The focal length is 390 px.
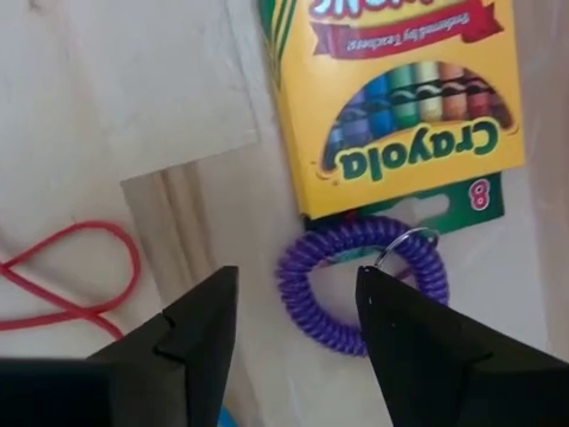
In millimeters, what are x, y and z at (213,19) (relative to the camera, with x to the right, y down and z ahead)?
(-20, -55, 107)

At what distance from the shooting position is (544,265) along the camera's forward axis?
5.65 inches

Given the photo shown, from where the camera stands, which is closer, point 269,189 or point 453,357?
point 453,357

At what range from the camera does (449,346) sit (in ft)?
0.209

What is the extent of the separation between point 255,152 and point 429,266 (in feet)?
0.223

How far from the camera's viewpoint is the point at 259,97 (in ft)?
0.372

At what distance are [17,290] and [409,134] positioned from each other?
12.4 centimetres

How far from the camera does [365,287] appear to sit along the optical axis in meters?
0.098

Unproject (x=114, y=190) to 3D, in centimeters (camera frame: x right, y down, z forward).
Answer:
(-5.0, -0.7, 10.9)

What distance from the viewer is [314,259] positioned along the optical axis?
0.400ft

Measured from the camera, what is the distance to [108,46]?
10.3 cm

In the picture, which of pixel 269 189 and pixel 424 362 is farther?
pixel 269 189

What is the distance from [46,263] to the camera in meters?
0.109

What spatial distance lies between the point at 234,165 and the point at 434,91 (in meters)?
0.062

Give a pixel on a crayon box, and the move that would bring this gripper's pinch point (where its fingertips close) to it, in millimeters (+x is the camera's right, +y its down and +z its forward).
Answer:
(394,95), offset (27, -52, 1)

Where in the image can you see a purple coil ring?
(304, 292)

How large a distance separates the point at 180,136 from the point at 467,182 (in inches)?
3.67

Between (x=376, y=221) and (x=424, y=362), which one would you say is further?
(x=376, y=221)

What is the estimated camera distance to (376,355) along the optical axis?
0.092 meters
